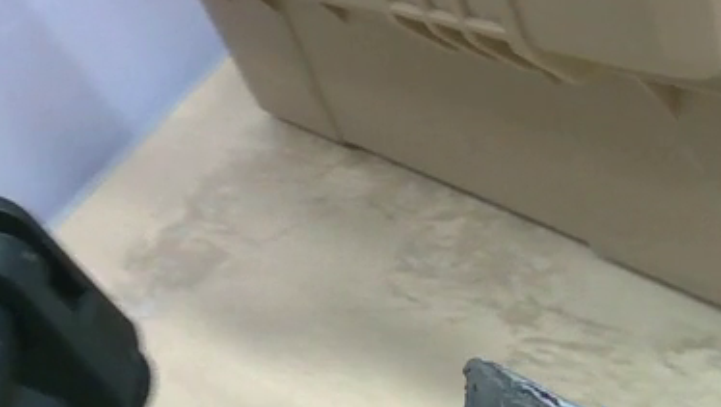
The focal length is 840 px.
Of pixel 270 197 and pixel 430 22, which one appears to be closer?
pixel 430 22

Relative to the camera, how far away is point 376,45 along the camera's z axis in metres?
0.463

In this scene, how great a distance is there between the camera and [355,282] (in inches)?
19.55

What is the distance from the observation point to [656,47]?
233 mm

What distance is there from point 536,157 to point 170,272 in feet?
0.847

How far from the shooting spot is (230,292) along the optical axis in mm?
526

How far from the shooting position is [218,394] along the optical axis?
0.464 m

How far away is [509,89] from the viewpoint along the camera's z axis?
403 mm

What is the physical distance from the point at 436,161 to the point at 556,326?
0.422 ft

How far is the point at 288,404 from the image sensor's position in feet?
1.459

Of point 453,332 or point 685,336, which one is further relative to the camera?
point 453,332

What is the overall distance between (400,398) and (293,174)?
0.218 m

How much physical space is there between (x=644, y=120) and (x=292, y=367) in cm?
22.1

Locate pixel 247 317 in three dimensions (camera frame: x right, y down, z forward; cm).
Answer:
(-6.9, 6.9, 50.4)

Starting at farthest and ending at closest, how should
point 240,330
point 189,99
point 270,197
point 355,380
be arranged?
point 189,99
point 270,197
point 240,330
point 355,380

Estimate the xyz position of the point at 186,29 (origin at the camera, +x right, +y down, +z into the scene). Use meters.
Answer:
(-0.167, -0.165, 0.799)

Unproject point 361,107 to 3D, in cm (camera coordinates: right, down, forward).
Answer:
(-0.1, -5.9, 53.3)

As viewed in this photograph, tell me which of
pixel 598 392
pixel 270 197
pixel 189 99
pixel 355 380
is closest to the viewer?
pixel 598 392

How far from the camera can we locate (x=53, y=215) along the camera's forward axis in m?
0.720

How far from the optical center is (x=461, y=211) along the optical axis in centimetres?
51.4

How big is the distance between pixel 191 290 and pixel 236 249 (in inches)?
1.60

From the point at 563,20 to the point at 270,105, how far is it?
405 millimetres
